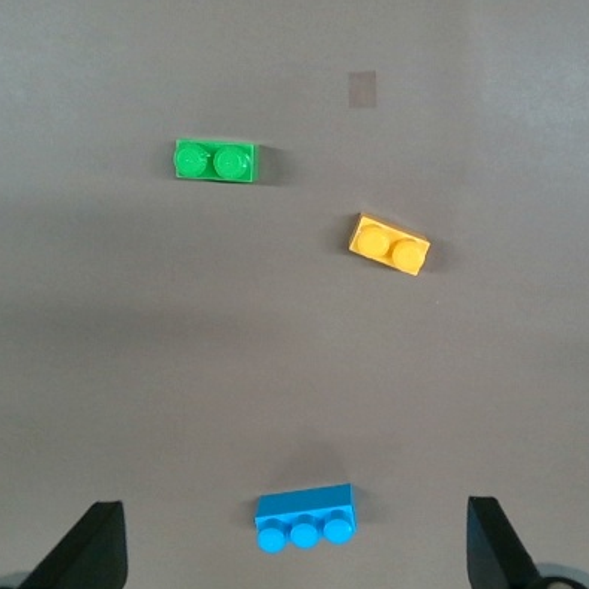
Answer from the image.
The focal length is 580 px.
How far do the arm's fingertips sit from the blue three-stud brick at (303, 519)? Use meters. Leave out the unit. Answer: 0.42
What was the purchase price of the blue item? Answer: The photo cannot reveal that.
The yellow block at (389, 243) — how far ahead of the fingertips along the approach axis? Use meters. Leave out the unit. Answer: 0.33
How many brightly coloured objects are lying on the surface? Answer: There are three brightly coloured objects on the surface.
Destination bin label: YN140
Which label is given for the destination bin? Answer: The label is YN140.
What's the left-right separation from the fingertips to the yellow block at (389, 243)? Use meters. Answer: right by 0.06
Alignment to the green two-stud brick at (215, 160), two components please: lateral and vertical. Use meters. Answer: left by 0.09 / up by 0.14
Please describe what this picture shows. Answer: The picture shows green, yellow and blue toy bricks lying on a plain grey surface, with two dark gripper fingers visible at the lower edge.
